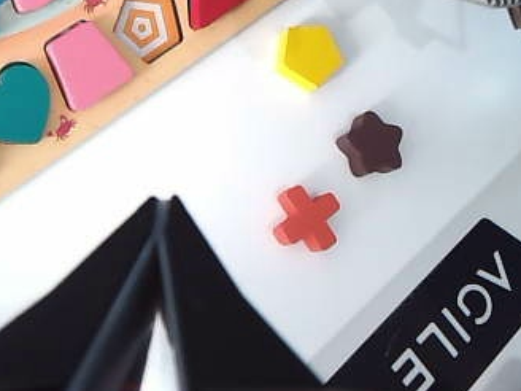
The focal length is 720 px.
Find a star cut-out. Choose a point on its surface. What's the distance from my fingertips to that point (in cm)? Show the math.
Where the fingertips would meet: pixel (169, 218), depth ≈ 13.7 cm
Star cut-out: pixel (369, 147), depth ≈ 37.2 cm
Forward = object depth − fingertip depth = 37.2 − 13.7 = 23.5 cm
Right of the fingertips ≈ 9.4 cm
Down from the fingertips ≈ -0.2 cm
Distance = √(forward² + right² + down²) = √(23.5² + 9.4² + (-0.2)²) = 25.3 cm
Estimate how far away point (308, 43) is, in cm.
37.7
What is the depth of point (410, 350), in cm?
40.6
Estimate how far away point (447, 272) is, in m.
0.424
